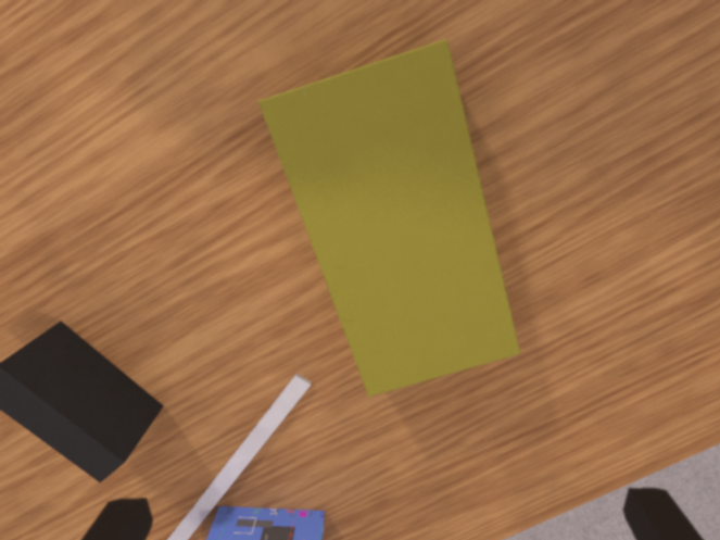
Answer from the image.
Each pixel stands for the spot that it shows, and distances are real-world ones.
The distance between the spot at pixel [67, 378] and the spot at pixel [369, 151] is 239 mm.
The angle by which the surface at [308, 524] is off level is 90 degrees.
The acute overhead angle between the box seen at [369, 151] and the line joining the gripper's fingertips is 74 degrees.
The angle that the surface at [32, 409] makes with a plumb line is 90 degrees.
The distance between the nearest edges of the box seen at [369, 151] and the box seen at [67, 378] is 155 mm.
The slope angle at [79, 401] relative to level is 90 degrees.
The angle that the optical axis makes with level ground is 72 degrees.
